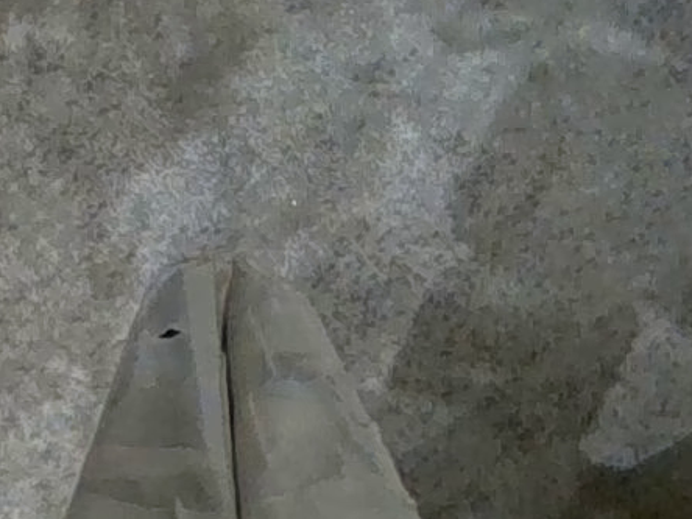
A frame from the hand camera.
Operator: Which of these is closer to the viewer: the spot at column 666, row 315 or the spot at column 63, row 91?
[1] the spot at column 63, row 91
[2] the spot at column 666, row 315
Robot: 1
Operator: How far into the scene is the spot at column 127, row 261, counting from the camera?
[1] 32 cm
[2] 49 cm
[3] 21 cm
Robot: 2
Operator: Tell me how far it is between the spot at column 666, row 315 and the spot at column 127, row 261.
[1] 9 cm
[2] 19 cm
[3] 27 cm
[4] 13 cm
Robot: 3
Operator: In this picture, how far from the camera is the spot at column 521, row 343?
[1] 90 cm
[2] 154 cm
[3] 53 cm
Robot: 3
Operator: From where this photo was taken, how far away is the spot at column 127, row 271?
[1] 49 cm
[2] 228 cm
[3] 105 cm
[4] 23 cm
Robot: 1
Operator: Quick check: how far is the spot at column 127, row 271 from the spot at column 496, row 401?
[1] 20 cm
[2] 43 cm
Robot: 1
Operator: Q: distance between the spot at column 521, row 343 and the spot at column 63, row 91?
[1] 41 cm
[2] 26 cm
[3] 64 cm
[4] 16 cm
Robot: 2
Operator: Could you estimate how far the spot at column 102, row 144 is from the camera?
[1] 47 cm
[2] 104 cm
[3] 10 cm
[4] 22 cm
Robot: 1
